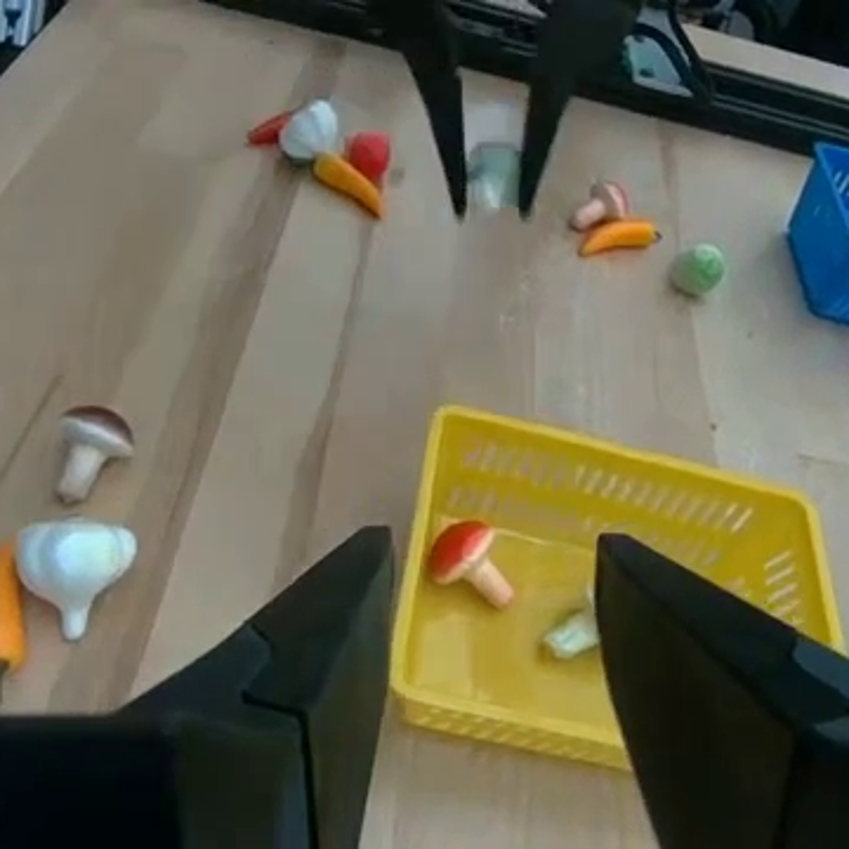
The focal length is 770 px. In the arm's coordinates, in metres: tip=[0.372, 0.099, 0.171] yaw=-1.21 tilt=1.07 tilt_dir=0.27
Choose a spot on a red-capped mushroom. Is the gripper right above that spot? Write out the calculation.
Red-capped mushroom: pixel (458, 555)
Spot straight below the gripper: (379, 846)
Error right in the image ≈ 0.023 m
Error up in the image ≈ 0.093 m
Image right, in the arm's axes = (cos(yaw), sin(yaw)) = (cos(-1.21), sin(-1.21)) = (0.353, -0.936)
Image up, in the arm's axes = (-sin(yaw), cos(yaw)) = (0.936, 0.353)
Move = error right × image right + error up × image up = 0.023 × (0.353, -0.936) + 0.093 × (0.936, 0.353) = (0.095, 0.011) m
New position = tip + move = (0.372, 0.099) + (0.095, 0.011) = (0.467, 0.110) m
Length of the move = √(0.095² + 0.011²) = 0.096 m
Lined up (within 0.02 m)? 0.096 ≥ 0.02, so no
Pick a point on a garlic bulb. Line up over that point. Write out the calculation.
Garlic bulb: pixel (312, 130)
Spot straight below the gripper: (379, 846)
Error right in the image ≈ -0.057 m
Error up in the image ≈ 0.356 m
Image right, in the arm's axes = (cos(yaw), sin(yaw)) = (cos(-1.21), sin(-1.21)) = (0.353, -0.936)
Image up, in the arm's axes = (-sin(yaw), cos(yaw)) = (0.936, 0.353)
Move = error right × image right + error up × image up = -0.057 × (0.353, -0.936) + 0.356 × (0.936, 0.353) = (0.313, 0.179) m
New position = tip + move = (0.372, 0.099) + (0.313, 0.179) = (0.685, 0.278) m
Length of the move = √(0.313² + 0.179²) = 0.361 m
Lined up before the move (within 0.02 m)? 0.361 ≥ 0.02, so no
